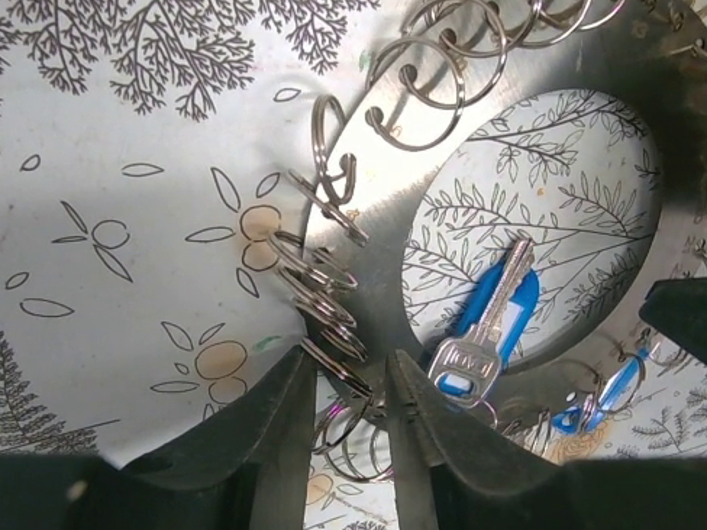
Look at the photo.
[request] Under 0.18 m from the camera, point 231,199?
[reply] yes
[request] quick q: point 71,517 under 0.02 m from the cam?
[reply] no
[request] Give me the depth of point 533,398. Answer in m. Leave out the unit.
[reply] 0.191
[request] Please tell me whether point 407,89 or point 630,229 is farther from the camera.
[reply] point 630,229
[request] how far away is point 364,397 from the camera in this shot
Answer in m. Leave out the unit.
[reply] 0.163
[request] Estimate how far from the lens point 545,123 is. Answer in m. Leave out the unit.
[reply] 0.149
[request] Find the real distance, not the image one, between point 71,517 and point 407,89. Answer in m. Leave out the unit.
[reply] 0.115
